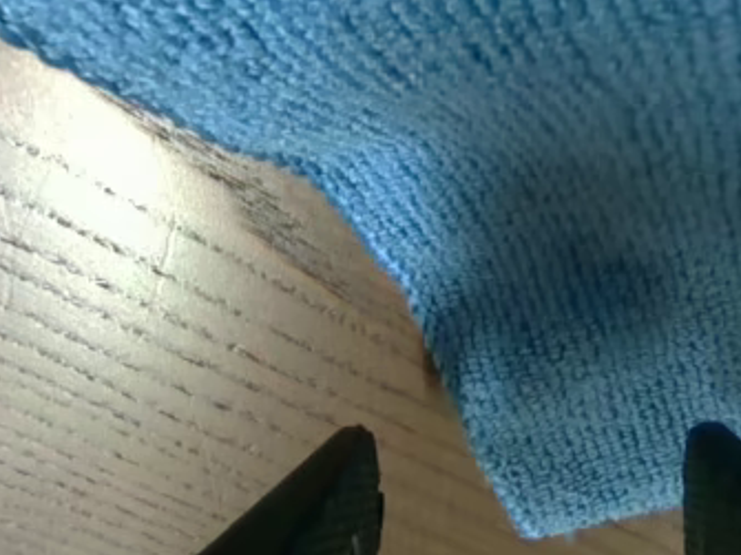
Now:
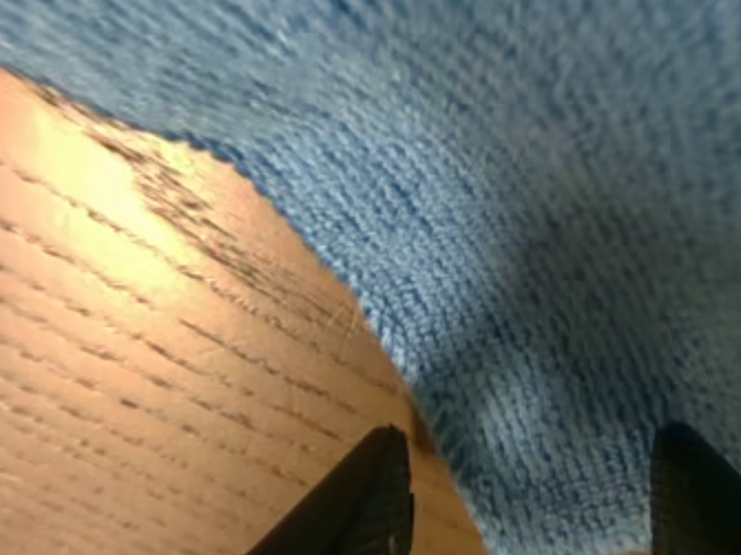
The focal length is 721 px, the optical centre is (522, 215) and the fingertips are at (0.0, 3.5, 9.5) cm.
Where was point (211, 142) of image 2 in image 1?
[295, 160]
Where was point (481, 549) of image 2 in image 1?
[501, 512]
